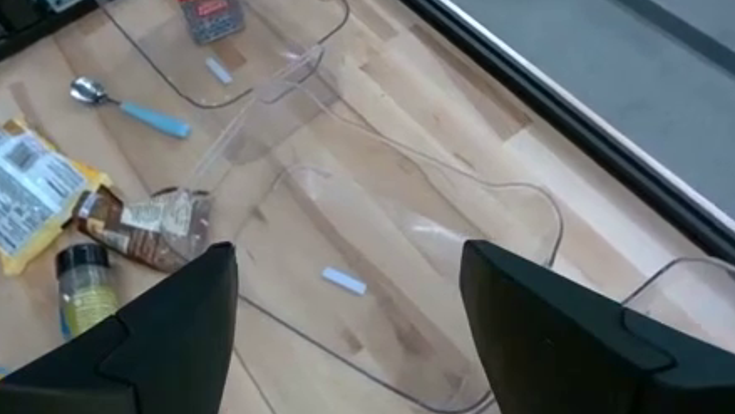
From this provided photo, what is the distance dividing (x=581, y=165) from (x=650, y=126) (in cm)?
119.1

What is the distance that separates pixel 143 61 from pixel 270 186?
23.3cm

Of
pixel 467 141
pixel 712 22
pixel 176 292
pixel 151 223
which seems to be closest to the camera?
pixel 176 292

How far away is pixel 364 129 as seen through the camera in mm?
545

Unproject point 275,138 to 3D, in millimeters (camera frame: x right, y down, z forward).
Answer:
(-93, -69, 542)

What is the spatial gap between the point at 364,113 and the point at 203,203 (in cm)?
18.5

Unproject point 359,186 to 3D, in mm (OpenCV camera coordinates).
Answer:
(-9, -19, 516)

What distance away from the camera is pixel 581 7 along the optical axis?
1.759 m

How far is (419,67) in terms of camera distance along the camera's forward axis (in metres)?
0.579

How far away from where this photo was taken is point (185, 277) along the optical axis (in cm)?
8.8

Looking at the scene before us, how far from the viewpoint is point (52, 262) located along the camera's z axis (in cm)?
48.4

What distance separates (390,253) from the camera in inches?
19.12

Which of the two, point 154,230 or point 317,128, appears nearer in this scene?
point 154,230

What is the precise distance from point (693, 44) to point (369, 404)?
1690mm

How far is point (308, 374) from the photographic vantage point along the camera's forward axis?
0.441m

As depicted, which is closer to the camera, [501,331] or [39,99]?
[501,331]

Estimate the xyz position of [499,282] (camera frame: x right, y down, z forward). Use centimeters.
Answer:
(2.2, 1.3, 9.6)

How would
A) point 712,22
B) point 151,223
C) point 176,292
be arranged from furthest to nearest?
point 712,22
point 151,223
point 176,292

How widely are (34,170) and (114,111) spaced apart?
0.357ft

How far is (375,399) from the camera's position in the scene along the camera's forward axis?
0.432 meters

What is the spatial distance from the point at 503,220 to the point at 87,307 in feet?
1.174

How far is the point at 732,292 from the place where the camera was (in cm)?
46.2

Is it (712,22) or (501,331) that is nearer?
(501,331)
